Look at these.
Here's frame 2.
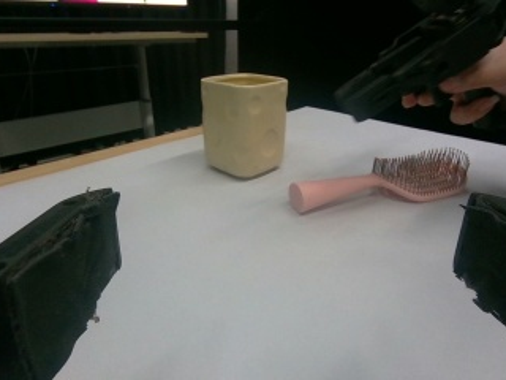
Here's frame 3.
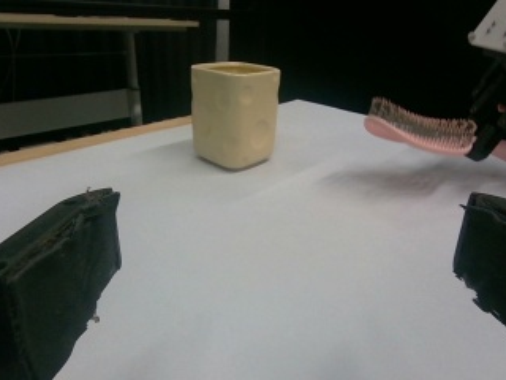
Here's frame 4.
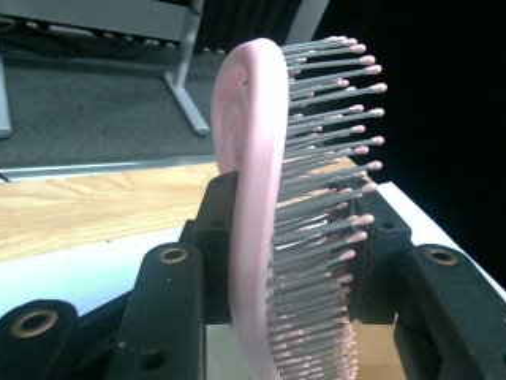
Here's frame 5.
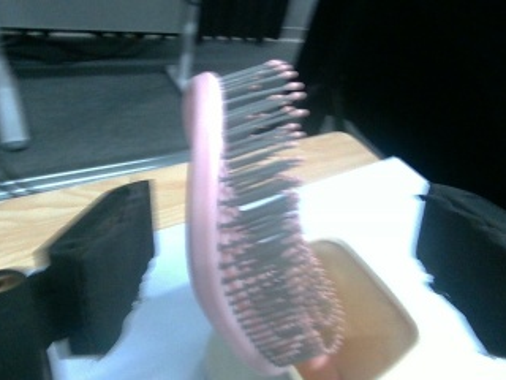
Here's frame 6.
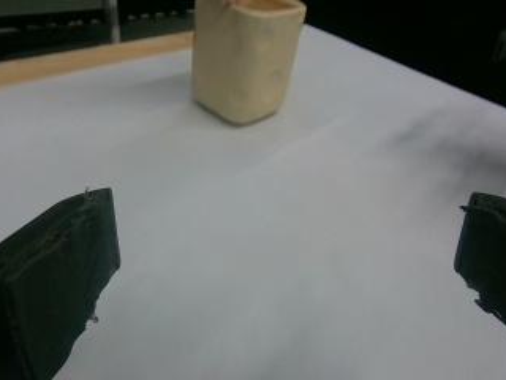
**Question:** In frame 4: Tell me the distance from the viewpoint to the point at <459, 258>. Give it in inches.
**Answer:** 2.8in

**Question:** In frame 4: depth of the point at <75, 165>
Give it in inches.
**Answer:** 44.9in

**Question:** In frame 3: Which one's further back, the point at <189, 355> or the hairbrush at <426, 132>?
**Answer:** The hairbrush at <426, 132>

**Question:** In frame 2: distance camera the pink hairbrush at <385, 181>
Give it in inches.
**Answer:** 14.4in

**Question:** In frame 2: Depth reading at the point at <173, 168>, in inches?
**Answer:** 17.4in

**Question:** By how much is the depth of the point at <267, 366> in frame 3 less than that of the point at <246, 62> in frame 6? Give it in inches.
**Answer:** 4.6in

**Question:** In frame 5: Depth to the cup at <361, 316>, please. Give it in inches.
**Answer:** 7.9in

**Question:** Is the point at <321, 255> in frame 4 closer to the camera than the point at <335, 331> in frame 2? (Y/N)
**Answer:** Y

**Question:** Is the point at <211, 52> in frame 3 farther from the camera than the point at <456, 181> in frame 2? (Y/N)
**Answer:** Y

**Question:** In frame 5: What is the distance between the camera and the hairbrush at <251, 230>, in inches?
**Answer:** 3.7in

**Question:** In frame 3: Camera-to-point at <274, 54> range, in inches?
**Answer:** 58.3in

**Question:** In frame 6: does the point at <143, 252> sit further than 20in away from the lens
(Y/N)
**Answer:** N

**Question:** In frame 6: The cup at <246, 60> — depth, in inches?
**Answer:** 11.7in

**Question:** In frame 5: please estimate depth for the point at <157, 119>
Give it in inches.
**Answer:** 57.6in

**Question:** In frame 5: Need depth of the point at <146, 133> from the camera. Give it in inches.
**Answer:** 54.4in

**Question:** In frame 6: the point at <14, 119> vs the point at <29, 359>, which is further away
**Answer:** The point at <14, 119>

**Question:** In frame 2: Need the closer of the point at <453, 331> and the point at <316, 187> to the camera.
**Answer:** The point at <453, 331>

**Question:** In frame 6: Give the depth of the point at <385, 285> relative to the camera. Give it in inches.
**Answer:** 9.2in

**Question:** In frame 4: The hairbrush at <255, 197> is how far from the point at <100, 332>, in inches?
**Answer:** 1.5in

